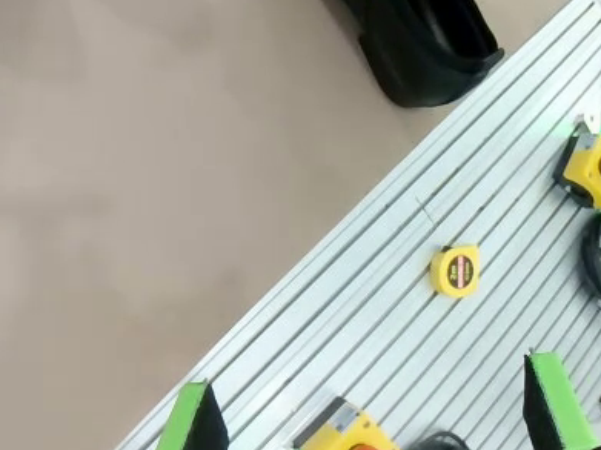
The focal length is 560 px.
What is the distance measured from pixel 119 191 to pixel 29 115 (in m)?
0.081

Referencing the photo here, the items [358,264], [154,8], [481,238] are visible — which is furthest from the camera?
[481,238]

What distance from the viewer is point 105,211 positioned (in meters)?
0.361

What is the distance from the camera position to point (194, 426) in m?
0.127

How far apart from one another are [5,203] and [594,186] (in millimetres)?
667

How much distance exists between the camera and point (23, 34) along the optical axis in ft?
1.094

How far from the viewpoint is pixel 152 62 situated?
37.0cm

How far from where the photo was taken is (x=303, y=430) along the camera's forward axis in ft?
1.878

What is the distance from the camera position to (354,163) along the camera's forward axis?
0.434m

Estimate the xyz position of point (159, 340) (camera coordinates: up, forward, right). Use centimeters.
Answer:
(-8.0, 37.7, -10.0)

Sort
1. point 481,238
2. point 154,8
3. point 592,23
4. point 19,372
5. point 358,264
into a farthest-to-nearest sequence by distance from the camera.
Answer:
point 592,23
point 481,238
point 358,264
point 154,8
point 19,372

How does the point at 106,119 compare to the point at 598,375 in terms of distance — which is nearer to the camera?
the point at 106,119

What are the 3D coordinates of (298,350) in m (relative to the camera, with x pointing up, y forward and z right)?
(-0.131, 0.571, -0.003)

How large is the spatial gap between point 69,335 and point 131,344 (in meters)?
0.043

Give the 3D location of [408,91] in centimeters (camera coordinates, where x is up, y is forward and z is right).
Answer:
(10.2, 41.0, 8.0)

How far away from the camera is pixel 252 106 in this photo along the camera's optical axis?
40.0cm

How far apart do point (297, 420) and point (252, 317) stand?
124mm

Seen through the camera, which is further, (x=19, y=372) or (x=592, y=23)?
(x=592, y=23)

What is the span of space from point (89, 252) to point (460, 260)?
1.373ft

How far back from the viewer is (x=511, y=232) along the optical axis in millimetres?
680

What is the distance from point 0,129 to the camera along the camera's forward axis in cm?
33.1

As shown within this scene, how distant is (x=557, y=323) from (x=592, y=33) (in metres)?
0.446

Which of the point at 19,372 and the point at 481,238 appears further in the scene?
the point at 481,238
